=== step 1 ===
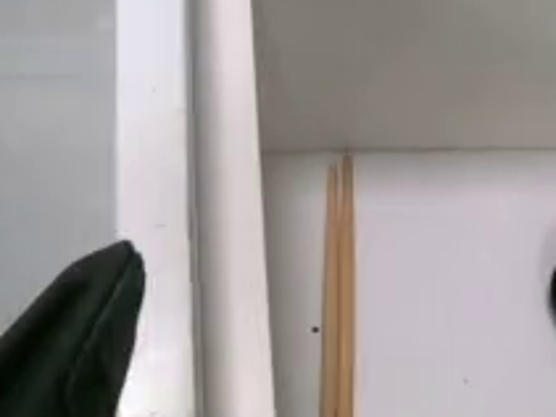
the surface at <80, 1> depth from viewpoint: 0.849 m
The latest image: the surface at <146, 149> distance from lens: 0.187 m
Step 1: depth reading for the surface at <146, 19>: 0.196 m
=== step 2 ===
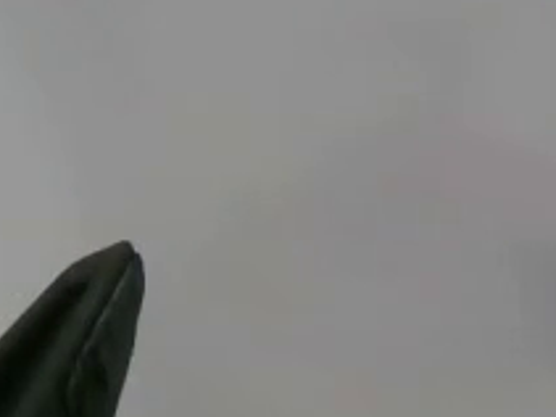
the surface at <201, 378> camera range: 0.371 m
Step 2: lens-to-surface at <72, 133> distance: 0.325 m
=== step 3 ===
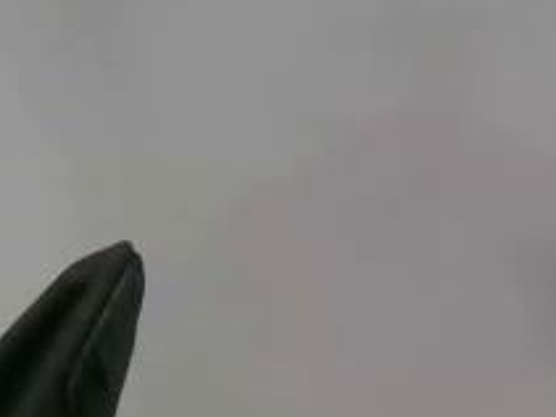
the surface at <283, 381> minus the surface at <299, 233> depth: 0.050 m
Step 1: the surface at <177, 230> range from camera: 0.180 m
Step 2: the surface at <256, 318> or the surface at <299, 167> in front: The surface at <299, 167>
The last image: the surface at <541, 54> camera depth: 0.206 m
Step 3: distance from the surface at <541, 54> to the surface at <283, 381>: 0.180 m
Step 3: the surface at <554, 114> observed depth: 0.212 m
